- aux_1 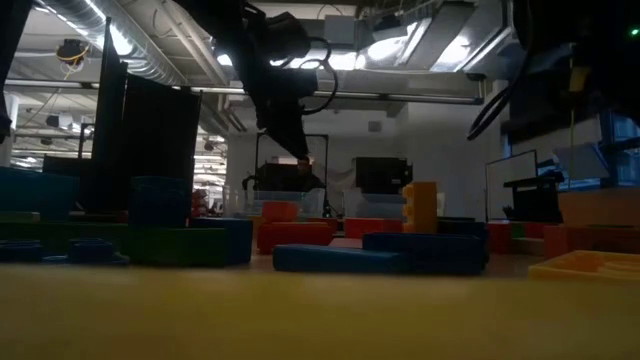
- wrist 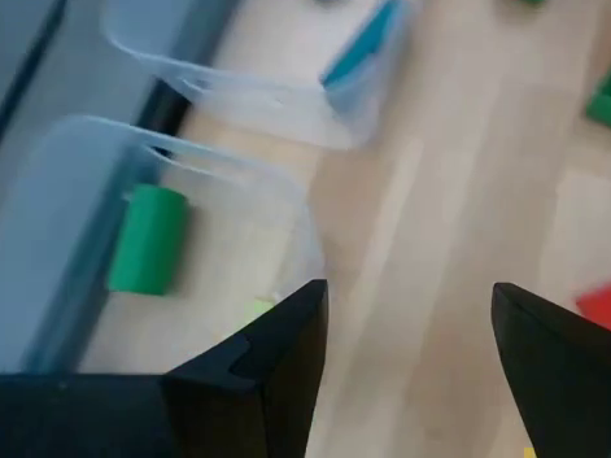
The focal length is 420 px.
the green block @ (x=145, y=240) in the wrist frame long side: 6.1 cm
